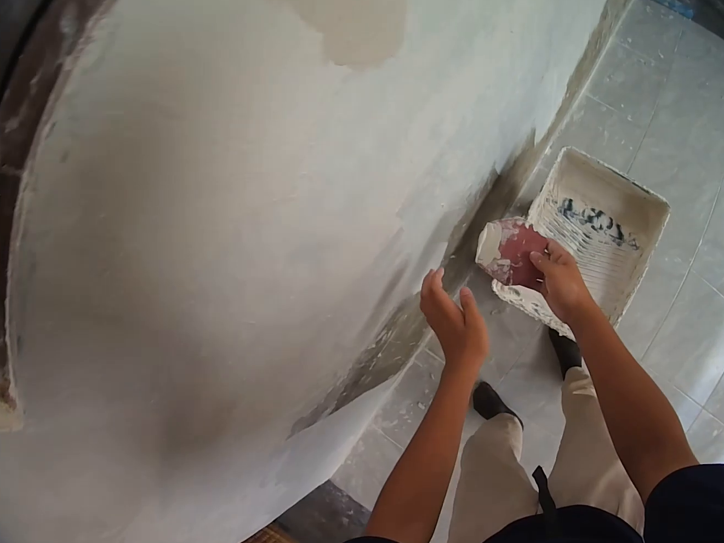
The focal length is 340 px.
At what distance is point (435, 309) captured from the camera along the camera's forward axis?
456 mm

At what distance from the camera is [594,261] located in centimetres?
58.2

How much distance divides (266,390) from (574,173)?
73.4 cm

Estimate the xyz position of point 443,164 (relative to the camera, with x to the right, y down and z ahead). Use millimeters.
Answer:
(109, -147, 435)

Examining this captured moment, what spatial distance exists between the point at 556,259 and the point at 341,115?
1.156 feet

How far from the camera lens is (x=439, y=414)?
1.249ft

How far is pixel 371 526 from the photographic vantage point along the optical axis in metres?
0.292

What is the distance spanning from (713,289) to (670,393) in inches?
16.75

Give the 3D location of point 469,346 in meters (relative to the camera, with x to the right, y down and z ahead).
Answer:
(0.135, 0.097, 0.408)

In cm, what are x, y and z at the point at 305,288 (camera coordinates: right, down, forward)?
(-5.9, 1.8, 34.9)

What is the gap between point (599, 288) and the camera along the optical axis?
1.868ft

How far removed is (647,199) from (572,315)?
41.2cm

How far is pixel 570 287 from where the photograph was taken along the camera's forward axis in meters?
0.366

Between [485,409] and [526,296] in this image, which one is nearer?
[526,296]

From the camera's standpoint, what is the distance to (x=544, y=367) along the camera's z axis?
98.8 centimetres

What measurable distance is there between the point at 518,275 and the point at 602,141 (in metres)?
0.960

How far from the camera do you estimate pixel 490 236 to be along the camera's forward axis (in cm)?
47.5

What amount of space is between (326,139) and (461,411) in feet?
1.116

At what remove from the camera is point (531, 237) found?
17.55 inches
